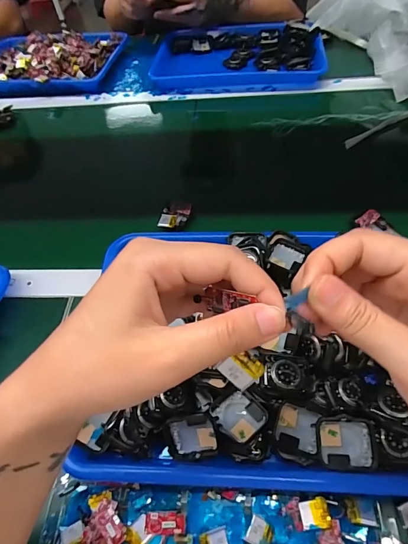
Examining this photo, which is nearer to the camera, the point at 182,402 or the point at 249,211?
the point at 182,402

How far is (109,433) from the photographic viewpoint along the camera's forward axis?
0.953 feet

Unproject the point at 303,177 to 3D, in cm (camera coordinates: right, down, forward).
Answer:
(30.8, -29.4, 114.5)

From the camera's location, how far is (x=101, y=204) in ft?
6.548

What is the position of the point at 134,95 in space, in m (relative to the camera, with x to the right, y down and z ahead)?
(-0.134, -0.339, 0.707)

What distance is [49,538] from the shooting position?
279 mm

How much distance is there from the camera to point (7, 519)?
199 mm

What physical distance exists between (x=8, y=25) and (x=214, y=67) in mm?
603

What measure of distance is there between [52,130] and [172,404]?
1465 mm

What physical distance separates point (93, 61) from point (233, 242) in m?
0.574

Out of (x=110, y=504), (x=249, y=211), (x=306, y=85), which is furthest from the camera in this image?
(x=249, y=211)

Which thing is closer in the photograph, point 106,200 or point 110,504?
point 110,504

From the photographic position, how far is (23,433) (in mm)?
162

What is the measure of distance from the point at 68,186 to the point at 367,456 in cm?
179.3

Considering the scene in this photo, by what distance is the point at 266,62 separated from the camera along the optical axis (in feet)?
2.327

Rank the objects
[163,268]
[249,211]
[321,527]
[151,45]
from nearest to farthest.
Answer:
[163,268], [321,527], [151,45], [249,211]

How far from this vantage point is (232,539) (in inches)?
10.67

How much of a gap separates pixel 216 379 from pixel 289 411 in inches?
2.55

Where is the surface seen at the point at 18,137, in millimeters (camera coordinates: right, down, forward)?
(-712, -515, 1409)

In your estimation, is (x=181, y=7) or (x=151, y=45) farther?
(x=151, y=45)

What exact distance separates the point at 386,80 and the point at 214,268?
0.639m

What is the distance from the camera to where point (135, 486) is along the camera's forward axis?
29.2 centimetres

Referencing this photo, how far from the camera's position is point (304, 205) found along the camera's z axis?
3.890 feet
